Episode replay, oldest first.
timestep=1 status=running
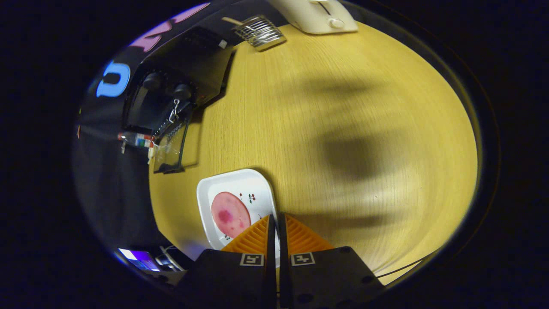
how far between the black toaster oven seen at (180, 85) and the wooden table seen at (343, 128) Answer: 10.0 inches
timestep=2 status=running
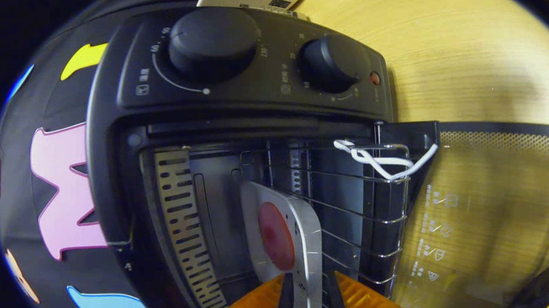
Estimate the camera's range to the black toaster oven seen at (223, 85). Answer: 3.3 inches
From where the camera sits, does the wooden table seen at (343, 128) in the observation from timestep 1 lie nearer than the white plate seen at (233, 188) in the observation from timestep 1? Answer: yes
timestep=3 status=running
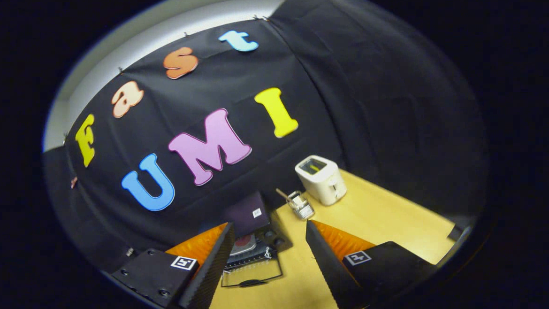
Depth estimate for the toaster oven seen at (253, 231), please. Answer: 15.3 inches
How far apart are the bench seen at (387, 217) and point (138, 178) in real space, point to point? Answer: 45.3 inches
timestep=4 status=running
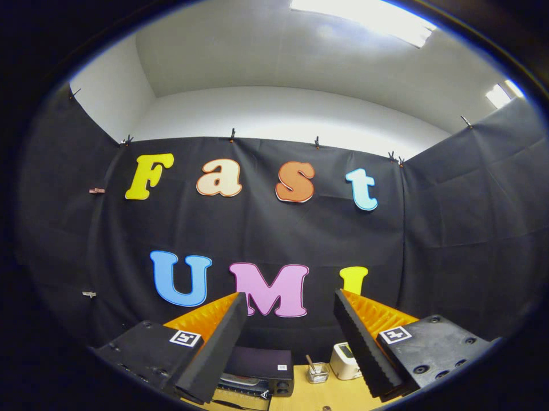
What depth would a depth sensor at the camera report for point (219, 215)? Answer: 33.6 inches
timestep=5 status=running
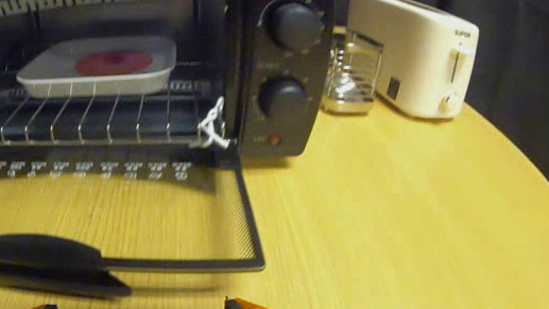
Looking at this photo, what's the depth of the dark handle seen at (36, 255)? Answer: 5.8 inches
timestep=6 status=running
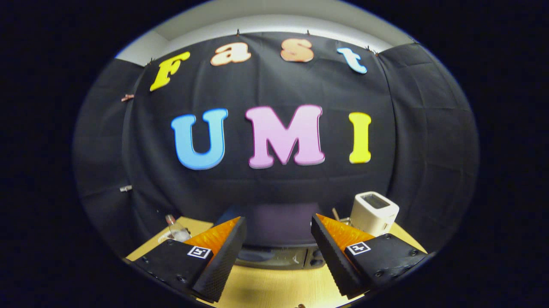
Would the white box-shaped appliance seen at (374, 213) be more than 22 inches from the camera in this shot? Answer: no
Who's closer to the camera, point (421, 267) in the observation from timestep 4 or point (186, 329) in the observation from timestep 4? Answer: point (186, 329) in the observation from timestep 4
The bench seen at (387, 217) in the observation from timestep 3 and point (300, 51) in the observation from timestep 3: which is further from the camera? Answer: point (300, 51) in the observation from timestep 3
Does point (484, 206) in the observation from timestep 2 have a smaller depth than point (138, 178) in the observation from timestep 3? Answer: yes
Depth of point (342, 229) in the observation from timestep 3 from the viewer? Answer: 17.2 inches
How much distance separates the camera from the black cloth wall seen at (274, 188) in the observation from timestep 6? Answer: 25.7 inches
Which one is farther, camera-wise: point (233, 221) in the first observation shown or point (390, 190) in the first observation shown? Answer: point (233, 221) in the first observation shown
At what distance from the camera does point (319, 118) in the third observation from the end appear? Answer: 69.4 inches
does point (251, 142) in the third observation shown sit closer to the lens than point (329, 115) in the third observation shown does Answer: yes
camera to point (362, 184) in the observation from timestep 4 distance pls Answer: 38.3 inches
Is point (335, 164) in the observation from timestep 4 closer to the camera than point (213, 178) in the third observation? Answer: no
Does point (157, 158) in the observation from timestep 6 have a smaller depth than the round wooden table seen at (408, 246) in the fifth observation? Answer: no
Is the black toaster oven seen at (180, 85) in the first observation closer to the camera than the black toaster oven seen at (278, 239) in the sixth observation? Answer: yes
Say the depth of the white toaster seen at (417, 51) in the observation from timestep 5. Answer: 16.8 inches
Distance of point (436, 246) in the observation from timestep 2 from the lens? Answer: 4.6 inches
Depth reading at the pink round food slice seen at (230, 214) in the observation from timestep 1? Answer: 7.2 inches
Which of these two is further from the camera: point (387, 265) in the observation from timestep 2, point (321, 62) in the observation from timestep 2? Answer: point (387, 265) in the observation from timestep 2
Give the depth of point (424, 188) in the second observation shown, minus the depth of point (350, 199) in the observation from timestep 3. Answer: -16.8 inches
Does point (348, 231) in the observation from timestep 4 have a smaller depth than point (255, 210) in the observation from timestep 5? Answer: no
